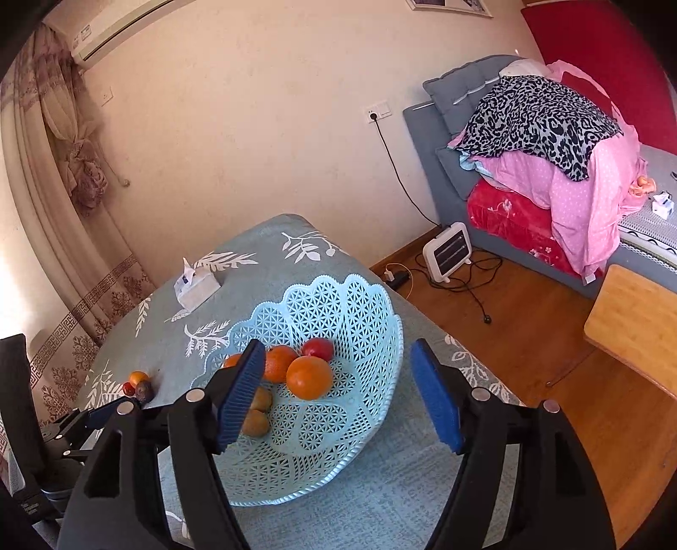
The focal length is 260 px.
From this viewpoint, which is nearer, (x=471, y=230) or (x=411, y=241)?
(x=471, y=230)

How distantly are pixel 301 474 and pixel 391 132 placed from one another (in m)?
1.65

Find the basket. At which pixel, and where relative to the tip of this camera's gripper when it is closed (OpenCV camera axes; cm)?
(360,415), offset (1.7, 6.7, 4.8)

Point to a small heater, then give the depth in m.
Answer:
(449, 252), 1.312 m

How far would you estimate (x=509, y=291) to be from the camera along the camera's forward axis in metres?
1.07

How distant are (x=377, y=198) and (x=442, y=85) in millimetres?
838

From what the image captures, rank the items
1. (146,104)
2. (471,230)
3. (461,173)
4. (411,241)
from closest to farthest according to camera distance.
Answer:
(146,104), (461,173), (471,230), (411,241)

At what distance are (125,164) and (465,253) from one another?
1952mm

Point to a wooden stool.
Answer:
(635, 326)

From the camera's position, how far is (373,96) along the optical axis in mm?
1259

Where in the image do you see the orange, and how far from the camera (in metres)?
[309, 378], 0.185 metres

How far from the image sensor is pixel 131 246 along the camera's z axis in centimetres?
110.5

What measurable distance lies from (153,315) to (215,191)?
0.83 metres

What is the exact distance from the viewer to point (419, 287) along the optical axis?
141.5 centimetres

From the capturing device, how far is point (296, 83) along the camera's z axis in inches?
43.37

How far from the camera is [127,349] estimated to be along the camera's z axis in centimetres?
48.7

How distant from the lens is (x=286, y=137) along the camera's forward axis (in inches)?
47.48

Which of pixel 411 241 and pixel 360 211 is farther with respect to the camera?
pixel 411 241

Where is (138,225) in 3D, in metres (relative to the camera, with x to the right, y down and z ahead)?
(-1.060, -0.283, 1.082)

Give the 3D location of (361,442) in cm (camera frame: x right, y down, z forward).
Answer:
(1.2, 7.9, 10.6)

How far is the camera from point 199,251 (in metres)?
1.26
